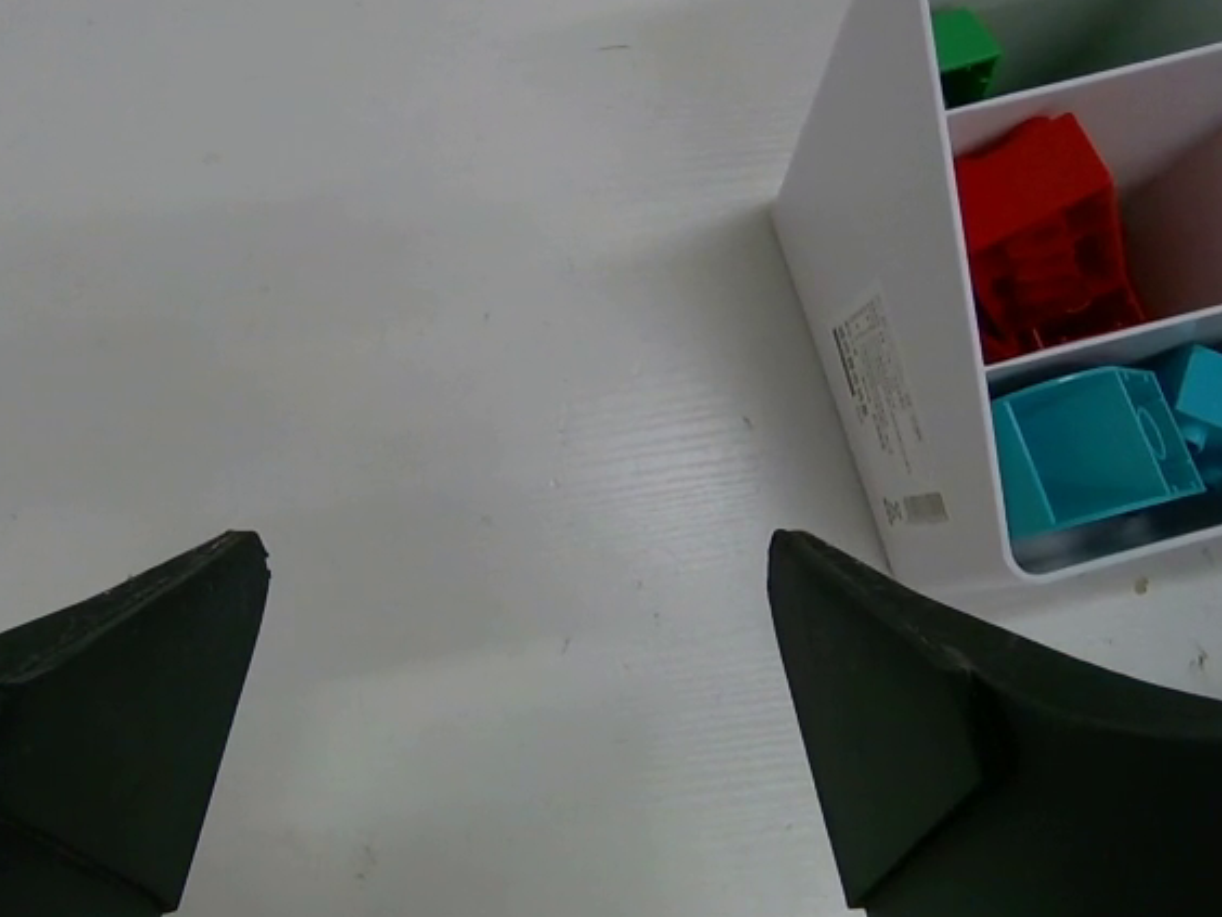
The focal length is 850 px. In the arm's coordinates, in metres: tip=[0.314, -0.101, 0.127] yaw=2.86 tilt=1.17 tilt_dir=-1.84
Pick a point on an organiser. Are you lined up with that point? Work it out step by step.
Organiser: pixel (1108, 16)
Going straight down, the gripper lands at: (529, 615)
Error right in the image: about 0.157 m
Error up in the image: about 0.151 m
Image right, in the arm's axes = (cos(yaw), sin(yaw)) = (cos(2.86), sin(2.86)) = (-0.961, 0.278)
Image up, in the arm's axes = (-sin(yaw), cos(yaw)) = (-0.278, -0.961)
Move = error right * image right + error up * image up = 0.157 * (-0.961, 0.278) + 0.151 * (-0.278, -0.961) = (-0.193, -0.101) m
Goal = tip + move = (0.314, -0.101) + (-0.193, -0.101) = (0.121, -0.202) m
Distance to move = sqrt((-0.193)^2 + (-0.101)^2) = 0.218 m
Lined up (within 0.02 m)? 0.218 >= 0.02, so no
